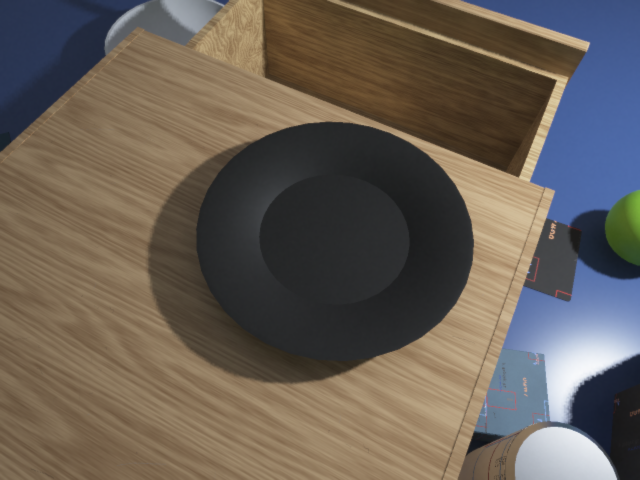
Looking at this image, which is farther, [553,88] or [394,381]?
[553,88]

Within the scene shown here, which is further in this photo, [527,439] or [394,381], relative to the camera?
[527,439]

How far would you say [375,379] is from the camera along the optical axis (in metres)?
0.261

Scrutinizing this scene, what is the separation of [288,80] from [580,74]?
1.199 feet

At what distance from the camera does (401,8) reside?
1.496ft

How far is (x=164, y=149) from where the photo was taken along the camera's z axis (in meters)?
0.334

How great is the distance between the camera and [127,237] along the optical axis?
30.0 centimetres

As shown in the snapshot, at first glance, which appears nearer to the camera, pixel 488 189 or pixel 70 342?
pixel 70 342

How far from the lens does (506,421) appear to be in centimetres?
38.3

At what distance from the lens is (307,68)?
22.05 inches

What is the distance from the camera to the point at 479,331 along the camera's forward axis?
276mm

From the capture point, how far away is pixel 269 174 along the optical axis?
1.028ft

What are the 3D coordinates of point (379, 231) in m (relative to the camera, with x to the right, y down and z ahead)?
(0.036, -0.005, 0.302)

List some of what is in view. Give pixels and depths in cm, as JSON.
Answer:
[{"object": "plate", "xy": [334, 241], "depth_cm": 29.7}]

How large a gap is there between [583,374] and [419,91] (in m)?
0.308

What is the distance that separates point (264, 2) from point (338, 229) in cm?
32.8

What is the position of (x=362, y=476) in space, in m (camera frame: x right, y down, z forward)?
(0.020, 0.113, 0.238)

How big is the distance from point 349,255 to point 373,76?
296mm
